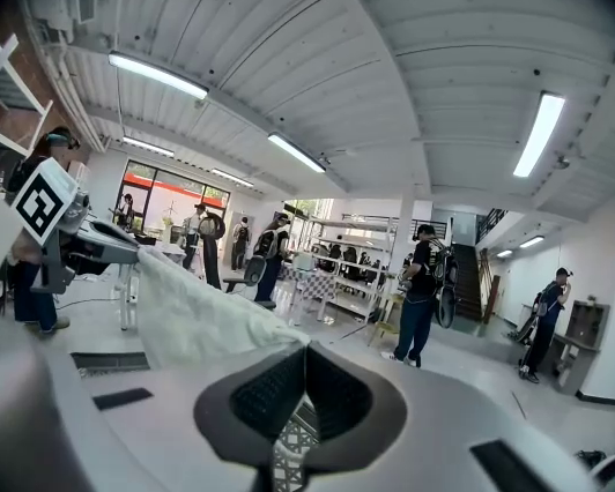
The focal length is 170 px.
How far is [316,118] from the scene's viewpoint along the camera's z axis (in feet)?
7.124

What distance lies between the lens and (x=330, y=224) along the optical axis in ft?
13.612

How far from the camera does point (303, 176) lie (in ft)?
13.851

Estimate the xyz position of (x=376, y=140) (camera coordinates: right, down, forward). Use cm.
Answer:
(101.4, -158.6, 229.5)

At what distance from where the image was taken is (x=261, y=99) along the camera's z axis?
1958 mm

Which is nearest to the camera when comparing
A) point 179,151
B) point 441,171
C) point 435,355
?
point 435,355

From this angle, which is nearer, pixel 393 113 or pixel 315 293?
pixel 393 113

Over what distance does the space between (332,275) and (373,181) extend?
2.337 meters

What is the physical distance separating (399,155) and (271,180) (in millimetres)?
3347

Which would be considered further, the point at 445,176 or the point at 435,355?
the point at 445,176

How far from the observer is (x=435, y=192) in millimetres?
2932

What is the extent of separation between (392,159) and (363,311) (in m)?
2.773

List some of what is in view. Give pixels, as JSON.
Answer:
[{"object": "cloth", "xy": [202, 308]}]

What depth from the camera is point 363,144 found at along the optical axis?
8.193 feet

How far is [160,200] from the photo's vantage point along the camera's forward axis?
4.296 m

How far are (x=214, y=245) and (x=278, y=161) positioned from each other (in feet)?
10.938

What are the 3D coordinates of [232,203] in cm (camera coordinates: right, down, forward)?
(-228.9, -131.5, 508.7)

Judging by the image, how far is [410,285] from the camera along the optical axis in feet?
5.853
